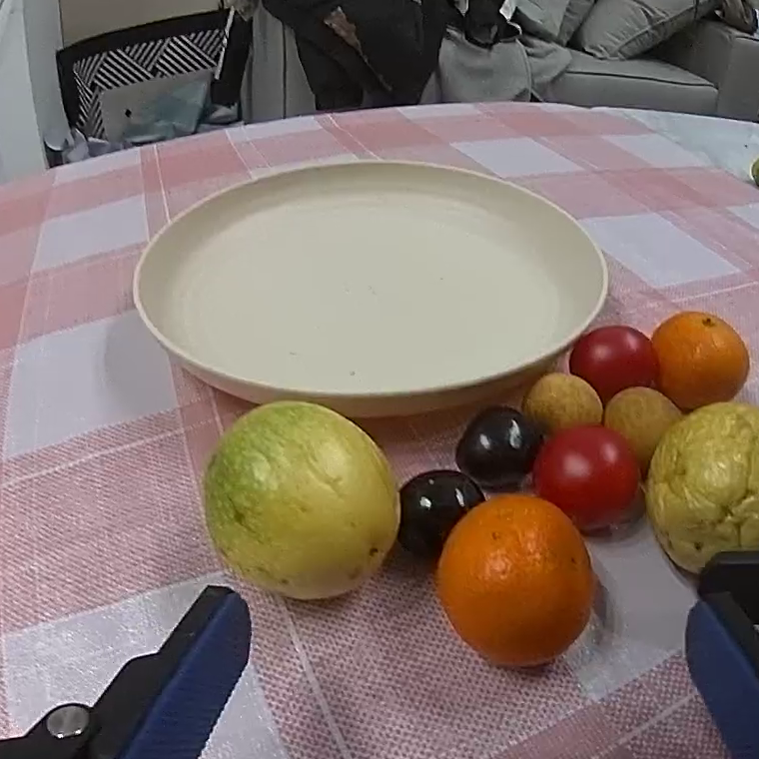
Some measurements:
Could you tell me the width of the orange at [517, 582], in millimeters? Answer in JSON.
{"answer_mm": 34}
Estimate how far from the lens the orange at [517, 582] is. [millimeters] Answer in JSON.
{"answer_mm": 126}
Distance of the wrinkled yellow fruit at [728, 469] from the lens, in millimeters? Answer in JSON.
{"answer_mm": 143}
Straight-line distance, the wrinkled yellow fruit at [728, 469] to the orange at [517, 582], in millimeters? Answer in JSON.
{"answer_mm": 61}
